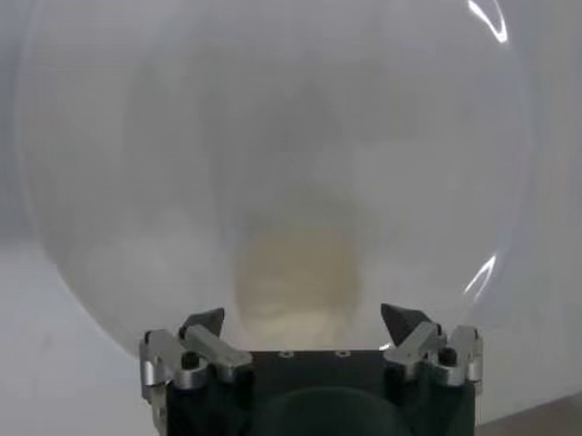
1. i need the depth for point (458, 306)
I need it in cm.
Roughly 28.4 cm
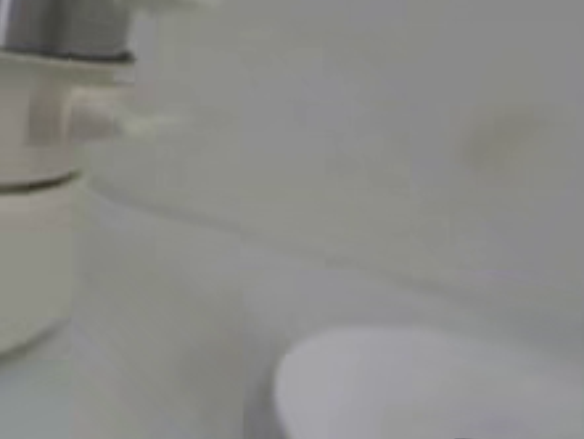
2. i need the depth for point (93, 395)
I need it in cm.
Roughly 41.3 cm
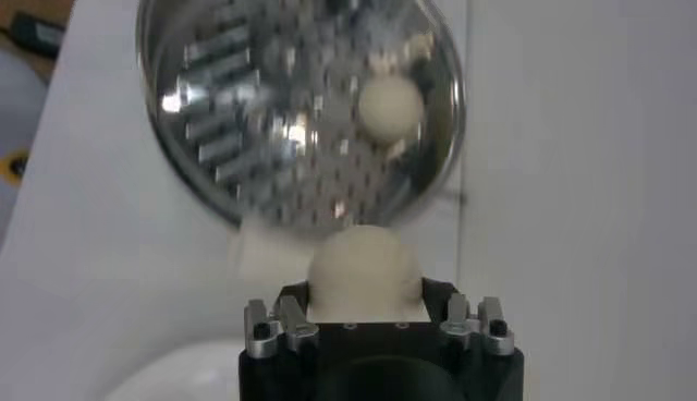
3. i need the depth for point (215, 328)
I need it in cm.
Roughly 44.1 cm
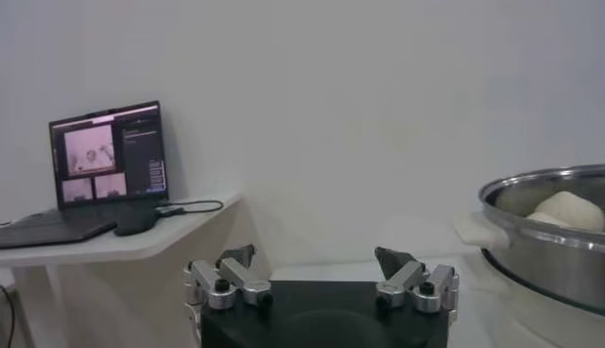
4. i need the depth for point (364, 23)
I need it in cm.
Roughly 66.9 cm
